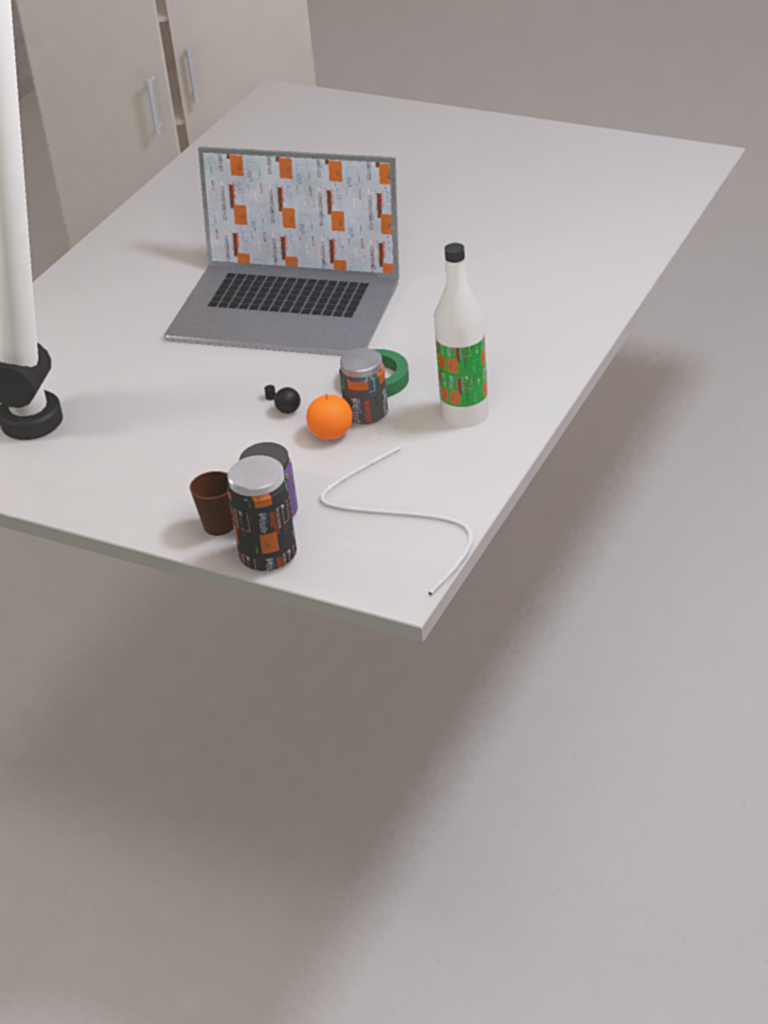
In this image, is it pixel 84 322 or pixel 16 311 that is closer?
pixel 16 311

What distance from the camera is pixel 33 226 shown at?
4891 millimetres

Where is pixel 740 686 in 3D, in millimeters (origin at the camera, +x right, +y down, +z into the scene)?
(658, 322, 3300)

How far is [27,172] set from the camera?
514.5 centimetres

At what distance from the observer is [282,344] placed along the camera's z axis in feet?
9.849

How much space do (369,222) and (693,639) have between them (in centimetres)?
101.3

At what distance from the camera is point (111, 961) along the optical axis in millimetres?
2924

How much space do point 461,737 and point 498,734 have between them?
2.66 inches

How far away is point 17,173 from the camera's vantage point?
2.592 metres

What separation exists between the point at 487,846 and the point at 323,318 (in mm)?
944

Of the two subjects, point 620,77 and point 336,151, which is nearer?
point 336,151

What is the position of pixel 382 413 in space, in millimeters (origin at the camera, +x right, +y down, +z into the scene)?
(-2, -155, 2818)

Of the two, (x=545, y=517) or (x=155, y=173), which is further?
(x=155, y=173)

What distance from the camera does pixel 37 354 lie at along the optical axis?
111.09 inches

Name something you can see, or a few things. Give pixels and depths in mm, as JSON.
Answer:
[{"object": "bottle", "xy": [460, 347], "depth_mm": 2702}]

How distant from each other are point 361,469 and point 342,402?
119 mm

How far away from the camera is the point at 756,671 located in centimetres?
332.7

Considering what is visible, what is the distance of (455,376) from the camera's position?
2.737 meters
